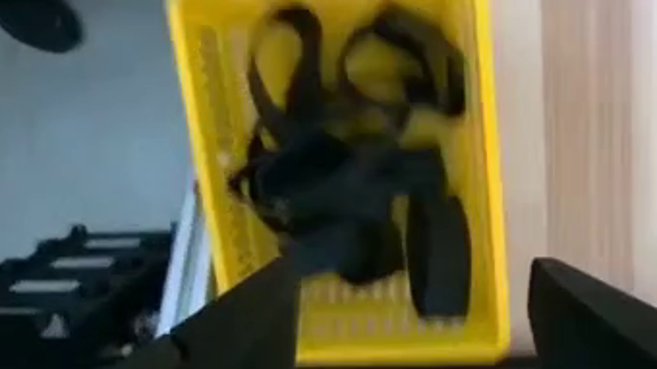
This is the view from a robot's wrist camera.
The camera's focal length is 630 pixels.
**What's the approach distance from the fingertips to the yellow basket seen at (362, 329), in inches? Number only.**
5.1

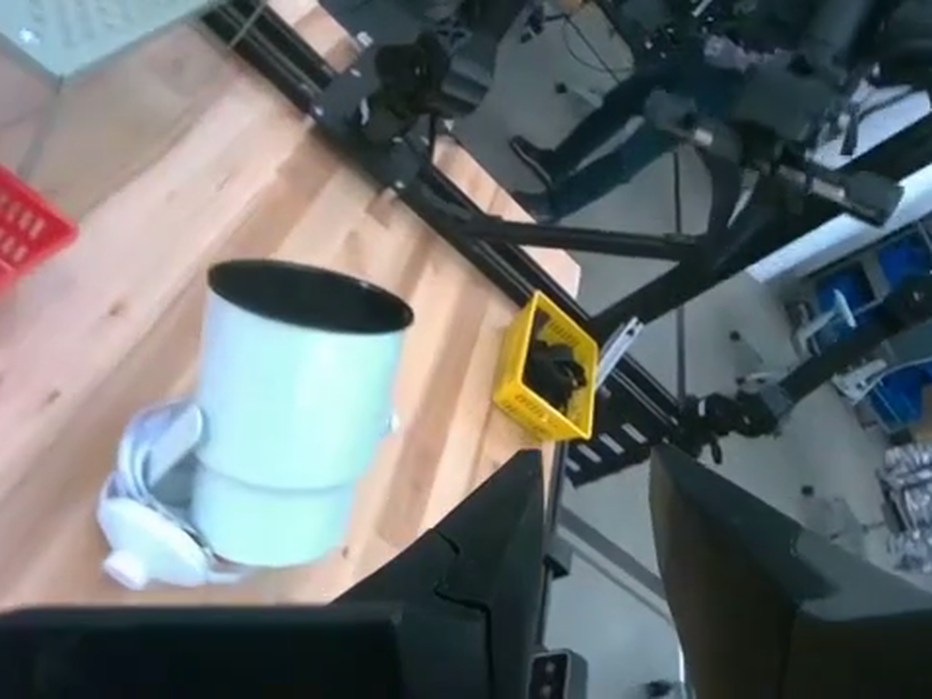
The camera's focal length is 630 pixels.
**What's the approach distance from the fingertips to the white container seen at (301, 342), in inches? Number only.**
7.4

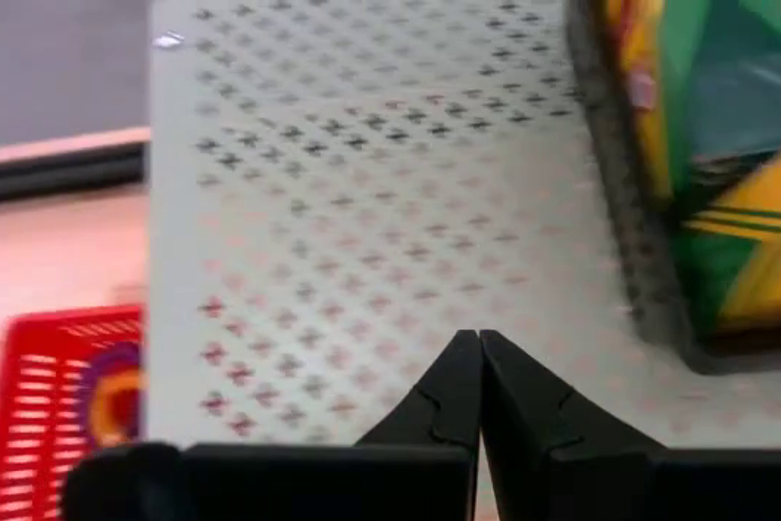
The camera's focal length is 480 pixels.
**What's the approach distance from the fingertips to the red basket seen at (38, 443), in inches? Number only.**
3.9

